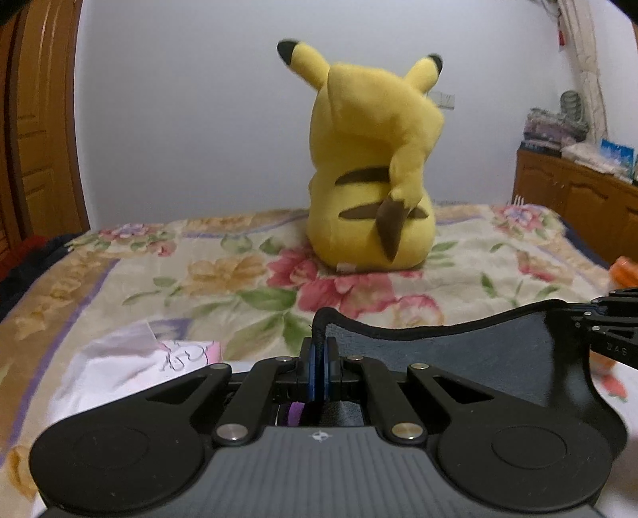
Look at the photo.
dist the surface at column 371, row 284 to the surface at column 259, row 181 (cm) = 110.5
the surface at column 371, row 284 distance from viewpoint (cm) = 45.0
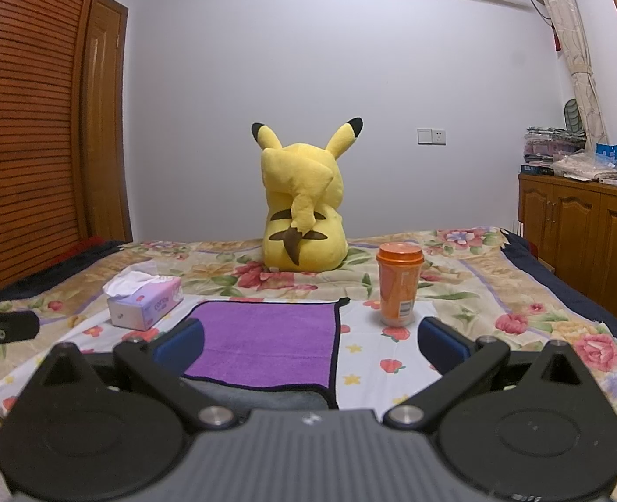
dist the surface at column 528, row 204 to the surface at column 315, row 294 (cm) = 158.1
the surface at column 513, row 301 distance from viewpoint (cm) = 61.6
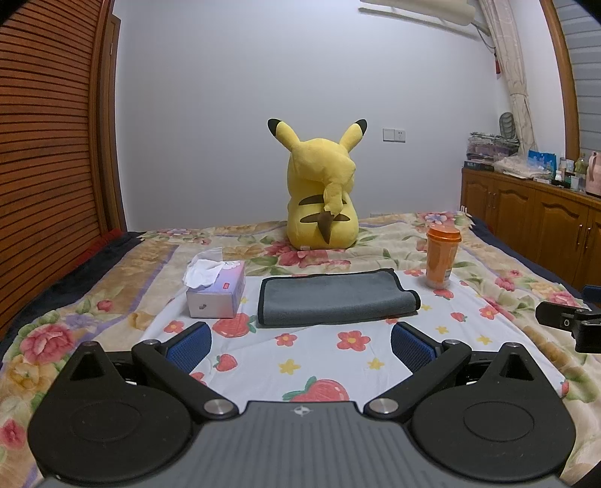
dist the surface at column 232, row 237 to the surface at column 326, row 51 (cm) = 144.1
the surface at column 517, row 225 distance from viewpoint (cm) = 130.3
